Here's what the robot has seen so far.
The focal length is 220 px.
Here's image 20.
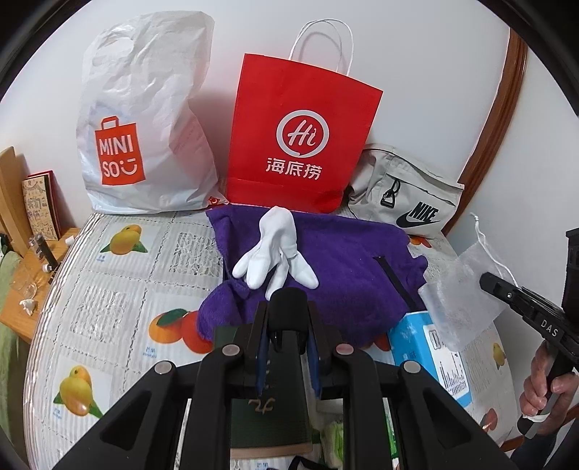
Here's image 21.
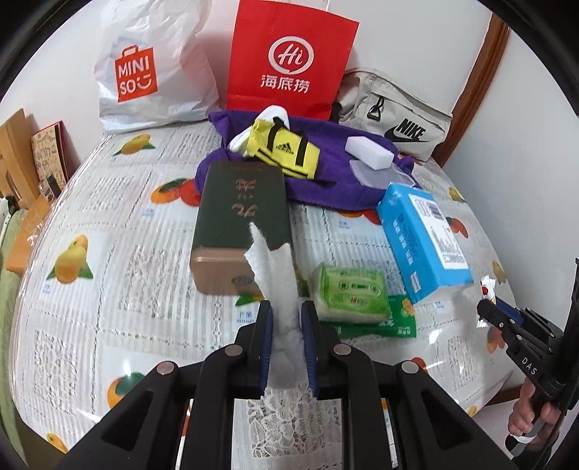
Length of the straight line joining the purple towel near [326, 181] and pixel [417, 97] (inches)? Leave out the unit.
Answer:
17.0
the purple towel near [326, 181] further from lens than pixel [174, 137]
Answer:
no
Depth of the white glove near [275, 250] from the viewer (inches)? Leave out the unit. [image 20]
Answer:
11.0
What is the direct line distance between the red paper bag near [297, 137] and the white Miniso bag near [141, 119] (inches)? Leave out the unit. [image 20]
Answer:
9.4
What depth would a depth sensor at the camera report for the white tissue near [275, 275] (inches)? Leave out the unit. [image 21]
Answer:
5.3
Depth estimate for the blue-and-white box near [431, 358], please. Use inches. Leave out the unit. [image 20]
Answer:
8.1
